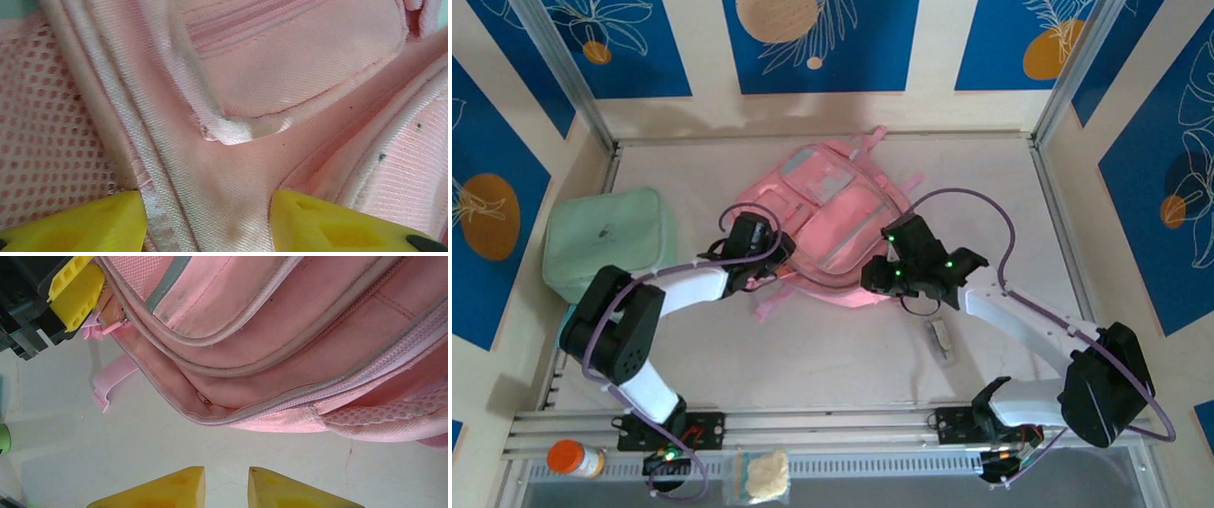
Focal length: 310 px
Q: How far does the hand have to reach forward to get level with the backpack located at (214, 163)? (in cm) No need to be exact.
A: 1 cm
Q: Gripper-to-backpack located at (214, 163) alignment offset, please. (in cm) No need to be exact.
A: right by 0 cm, then up by 1 cm
